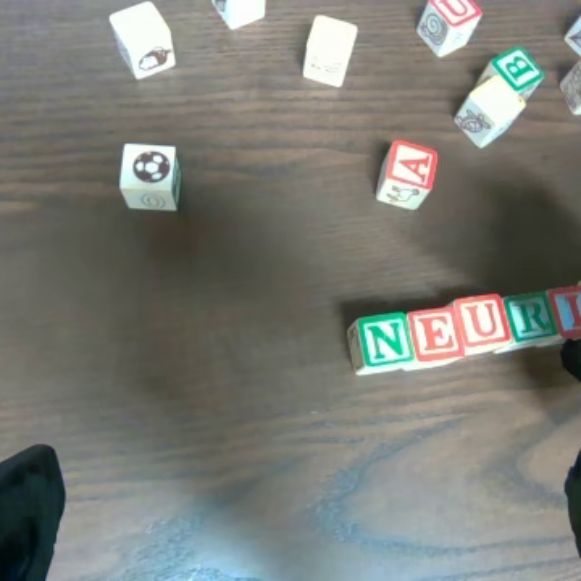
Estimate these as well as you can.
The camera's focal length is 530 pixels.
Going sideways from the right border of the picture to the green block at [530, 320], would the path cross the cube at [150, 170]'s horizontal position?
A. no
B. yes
A

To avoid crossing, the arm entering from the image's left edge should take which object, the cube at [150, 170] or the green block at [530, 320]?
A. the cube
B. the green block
A

